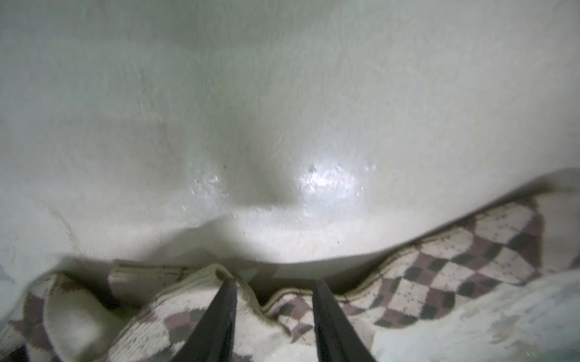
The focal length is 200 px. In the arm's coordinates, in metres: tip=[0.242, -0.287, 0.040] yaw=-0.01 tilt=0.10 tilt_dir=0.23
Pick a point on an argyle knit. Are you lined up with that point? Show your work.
Argyle knit: at (440, 276)
Going straight down, the gripper lands at: (276, 250)
Offset right in the image ≈ 0.111 m
Offset up in the image ≈ -0.032 m
Image right, in the arm's axes = (cos(yaw), sin(yaw)) = (cos(-0.01), sin(-0.01)) = (1.000, -0.010)
Image up, in the arm's axes = (-sin(yaw), cos(yaw)) = (0.010, 1.000)
Move = offset right * image right + offset up * image up = 0.111 * (1.000, -0.010) + (-0.032) * (0.010, 1.000) = (0.111, -0.033) m
Target = tip + move = (0.242, -0.287) + (0.111, -0.033) = (0.353, -0.320) m
Length of the move = sqrt(0.111^2 + (-0.033)^2) = 0.116 m
Lined up (within 0.02 m)? 0.116 >= 0.02, so no
